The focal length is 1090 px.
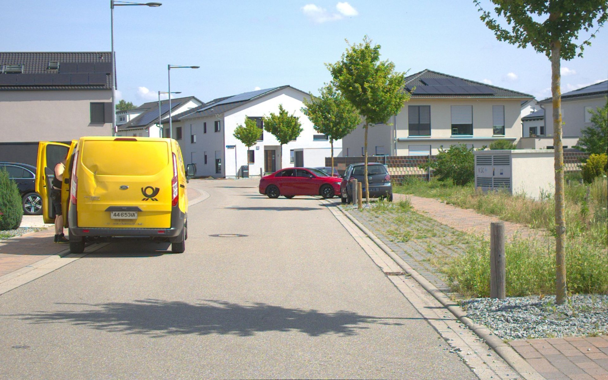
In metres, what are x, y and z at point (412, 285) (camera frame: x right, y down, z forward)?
(1.45, 1.30, 14.33)

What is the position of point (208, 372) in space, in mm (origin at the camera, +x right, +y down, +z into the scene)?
(-699, 1392, 8146)

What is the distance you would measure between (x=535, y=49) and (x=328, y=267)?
6.98 meters

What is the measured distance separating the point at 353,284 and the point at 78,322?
180 inches

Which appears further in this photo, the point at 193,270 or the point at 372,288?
the point at 193,270

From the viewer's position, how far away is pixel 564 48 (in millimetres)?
10439

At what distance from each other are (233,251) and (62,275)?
15.2 feet

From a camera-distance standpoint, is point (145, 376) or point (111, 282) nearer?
point (145, 376)

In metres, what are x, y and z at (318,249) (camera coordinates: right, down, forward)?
(0.31, 1.14, 19.84)

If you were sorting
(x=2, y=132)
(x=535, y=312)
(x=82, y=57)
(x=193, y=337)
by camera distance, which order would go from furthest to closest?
(x=82, y=57) → (x=2, y=132) → (x=535, y=312) → (x=193, y=337)

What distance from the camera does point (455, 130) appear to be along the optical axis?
75.9 meters

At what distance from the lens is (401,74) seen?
3563 cm

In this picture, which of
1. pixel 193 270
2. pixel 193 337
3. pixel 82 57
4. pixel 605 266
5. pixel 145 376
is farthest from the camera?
pixel 82 57

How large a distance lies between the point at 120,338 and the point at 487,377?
3.45 meters

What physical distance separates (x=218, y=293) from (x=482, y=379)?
229 inches

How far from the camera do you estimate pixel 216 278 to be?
14964 millimetres

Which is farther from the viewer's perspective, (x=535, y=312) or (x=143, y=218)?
(x=143, y=218)

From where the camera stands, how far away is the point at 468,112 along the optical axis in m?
76.2

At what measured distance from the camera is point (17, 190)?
2402 centimetres

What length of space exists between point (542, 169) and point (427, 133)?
36.7 metres

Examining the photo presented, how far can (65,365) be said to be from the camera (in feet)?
27.7

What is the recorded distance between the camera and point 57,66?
241ft

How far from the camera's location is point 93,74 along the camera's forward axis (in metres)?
72.4
